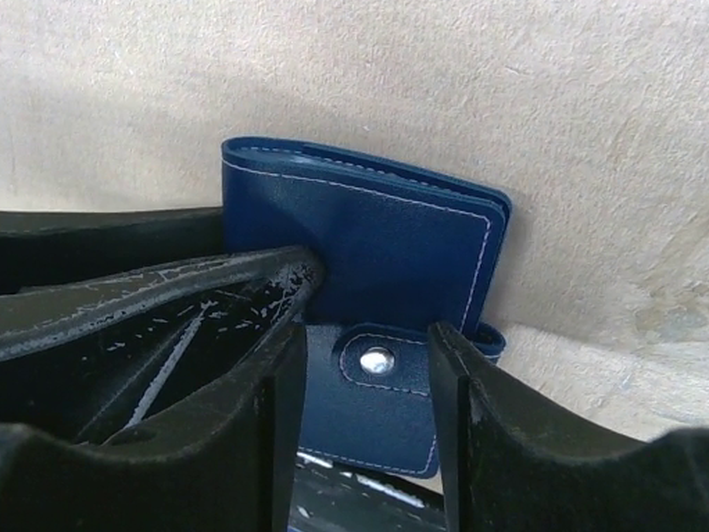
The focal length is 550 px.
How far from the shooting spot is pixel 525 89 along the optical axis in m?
0.123

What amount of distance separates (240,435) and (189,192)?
125mm

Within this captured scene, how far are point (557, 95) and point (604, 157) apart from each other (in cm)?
1.8

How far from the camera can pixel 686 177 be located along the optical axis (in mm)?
116

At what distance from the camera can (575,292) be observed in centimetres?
14.1

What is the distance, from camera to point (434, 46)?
12.7 cm

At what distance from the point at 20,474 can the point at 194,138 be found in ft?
0.497

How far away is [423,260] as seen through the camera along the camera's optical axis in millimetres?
142

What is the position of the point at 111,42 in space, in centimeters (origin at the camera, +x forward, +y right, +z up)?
(16.9, -7.4, 6.9)

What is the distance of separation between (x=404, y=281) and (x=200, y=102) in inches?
3.23

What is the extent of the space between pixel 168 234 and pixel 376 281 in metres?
0.058

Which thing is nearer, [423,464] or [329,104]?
[329,104]

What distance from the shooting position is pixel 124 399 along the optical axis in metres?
0.120

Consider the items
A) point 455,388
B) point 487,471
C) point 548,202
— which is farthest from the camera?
point 548,202

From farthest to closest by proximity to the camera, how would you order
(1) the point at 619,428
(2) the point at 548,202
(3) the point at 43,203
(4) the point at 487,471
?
(3) the point at 43,203, (1) the point at 619,428, (2) the point at 548,202, (4) the point at 487,471

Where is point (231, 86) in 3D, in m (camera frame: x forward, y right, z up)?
(0.158, -0.035, 0.051)

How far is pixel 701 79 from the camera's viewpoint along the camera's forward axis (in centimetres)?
10.7

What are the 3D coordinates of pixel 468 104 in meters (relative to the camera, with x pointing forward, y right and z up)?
(0.130, 0.027, 0.038)

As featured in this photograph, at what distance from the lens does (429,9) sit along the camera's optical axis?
123 mm

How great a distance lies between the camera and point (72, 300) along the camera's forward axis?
0.350 ft

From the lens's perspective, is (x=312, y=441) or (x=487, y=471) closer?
(x=487, y=471)

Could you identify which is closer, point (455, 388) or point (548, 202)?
point (455, 388)

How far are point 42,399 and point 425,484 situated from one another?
0.144m
